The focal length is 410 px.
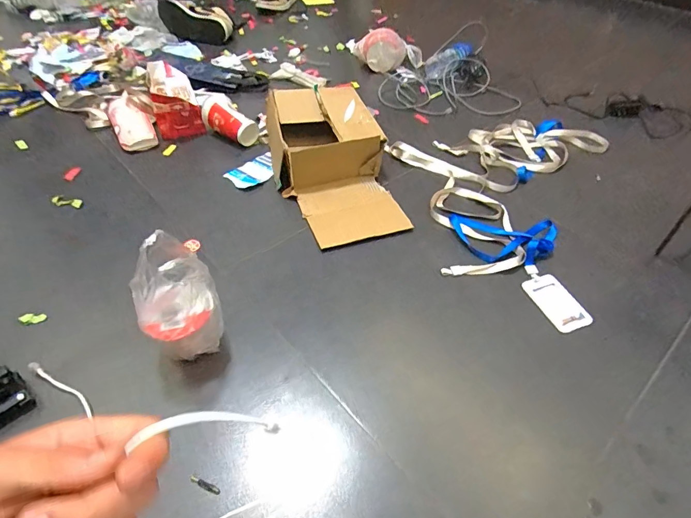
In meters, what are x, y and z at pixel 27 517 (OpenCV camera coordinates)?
(-0.127, 0.103, 0.165)

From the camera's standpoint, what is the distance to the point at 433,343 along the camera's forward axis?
0.633m

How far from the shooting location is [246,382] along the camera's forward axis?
1.938ft

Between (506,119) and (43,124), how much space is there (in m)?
1.174

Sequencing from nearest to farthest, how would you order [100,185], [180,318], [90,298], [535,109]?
[180,318] < [90,298] < [100,185] < [535,109]

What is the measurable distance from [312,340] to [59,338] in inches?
15.27

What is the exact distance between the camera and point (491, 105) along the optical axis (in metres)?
1.129

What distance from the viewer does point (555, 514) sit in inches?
19.53

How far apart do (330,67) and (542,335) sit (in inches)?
41.49

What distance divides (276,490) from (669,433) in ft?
1.722

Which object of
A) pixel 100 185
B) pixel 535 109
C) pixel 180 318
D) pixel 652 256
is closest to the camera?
pixel 180 318

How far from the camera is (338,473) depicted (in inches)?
20.38

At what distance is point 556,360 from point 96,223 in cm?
85.4

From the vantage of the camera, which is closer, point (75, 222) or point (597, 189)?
point (75, 222)

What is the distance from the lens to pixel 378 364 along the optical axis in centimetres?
60.8

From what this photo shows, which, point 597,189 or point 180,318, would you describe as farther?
point 597,189

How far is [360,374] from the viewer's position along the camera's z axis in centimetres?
60.0

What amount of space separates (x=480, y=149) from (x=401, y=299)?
1.573 ft

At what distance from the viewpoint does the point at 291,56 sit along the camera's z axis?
1.330 metres

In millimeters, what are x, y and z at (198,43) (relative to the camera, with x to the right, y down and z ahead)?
(-470, -689, 1322)

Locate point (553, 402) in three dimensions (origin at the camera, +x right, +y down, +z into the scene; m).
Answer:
(0.291, 0.200, 0.578)

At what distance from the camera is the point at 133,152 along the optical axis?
3.104 feet

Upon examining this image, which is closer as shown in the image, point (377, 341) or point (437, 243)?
point (377, 341)
